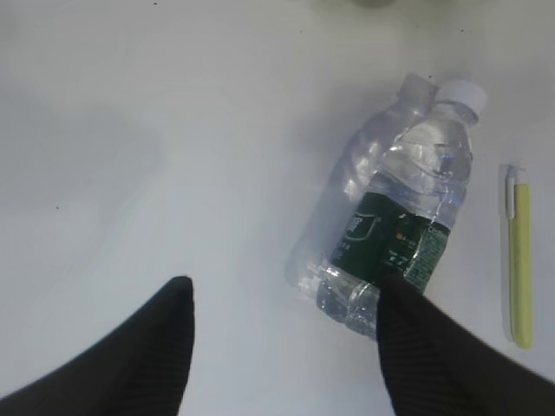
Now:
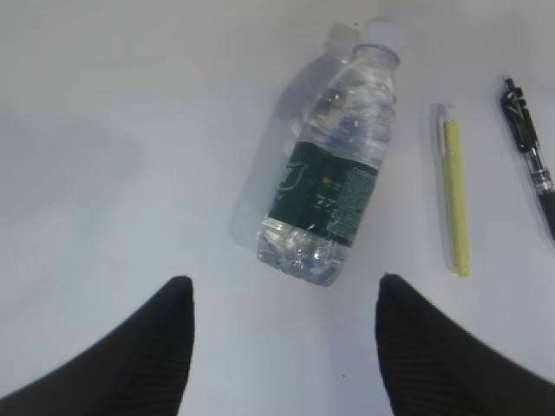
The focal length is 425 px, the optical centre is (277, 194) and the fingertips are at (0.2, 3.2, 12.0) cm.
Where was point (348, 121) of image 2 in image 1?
[423, 176]
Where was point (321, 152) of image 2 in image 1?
[394, 205]
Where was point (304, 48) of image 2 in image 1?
[377, 95]
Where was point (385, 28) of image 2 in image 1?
[467, 86]
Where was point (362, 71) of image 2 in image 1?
[440, 126]
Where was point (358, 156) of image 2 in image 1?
[432, 214]
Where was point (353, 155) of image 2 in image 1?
[427, 212]
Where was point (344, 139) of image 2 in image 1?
[419, 194]
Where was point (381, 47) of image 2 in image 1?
[461, 105]
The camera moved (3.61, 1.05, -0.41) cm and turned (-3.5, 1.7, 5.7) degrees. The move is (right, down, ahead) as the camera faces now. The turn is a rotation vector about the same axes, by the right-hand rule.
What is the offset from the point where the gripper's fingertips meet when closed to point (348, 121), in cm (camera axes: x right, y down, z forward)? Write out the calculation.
Match in image 1: (423, 176)
Lens distortion: small
With the camera's turn undone = (423, 176) rotated by (3.5, -1.7, -5.7) degrees = (406, 136)
Disparity in x = 406 - 348 = 58 px
Pixels from centre = 406 - 277 = 129 px
Depth = (focal length × move right - pixels from centre × move ahead) / disparity = (425 × 3.61 - 129 × (-0.41)) / 58 = (1534.25 - (-52.89)) / 58 = 1587.14 / 58 = 27.4 cm
Right of the camera = (x - centre x) × depth / focal length = (348 - 277) × 27.4 / 425 = 4.6 cm
Down from the camera = (y - centre y) × depth / focal length = (121 - 194) × 27.4 / 425 = -4.7 cm
From the fingertips = (right, down, depth) - fingertips = (4.6, -4.7, 27.4) - (0.2, 3.2, 12.0) = (4.4, -7.9, 15.4) cm
Between the fingers? no
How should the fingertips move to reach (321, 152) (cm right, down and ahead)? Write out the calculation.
Match in image 1: (394, 205)
Lens distortion: small
With the camera's turn undone = (394, 205) rotated by (3.5, -1.7, -5.7) degrees = (380, 168)
Disparity in x = 380 - 321 = 59 px
Pixels from centre = 380 - 277 = 103 px
Depth = (focal length × move right - pixels from centre × move ahead) / disparity = (425 × 3.61 - 103 × (-0.41)) / 59 = (1534.25 - (-42.23)) / 59 = 1576.48 / 59 = 26.7 cm
Right of the camera = (x - centre x) × depth / focal length = (321 - 277) × 26.7 / 425 = 2.8 cm
Down from the camera = (y - centre y) × depth / focal length = (152 - 194) × 26.7 / 425 = -2.6 cm
From the fingertips = (right, down, depth) - fingertips = (2.8, -2.6, 26.7) - (0.2, 3.2, 12.0) = (2.6, -5.8, 14.7) cm
Between the fingers? no
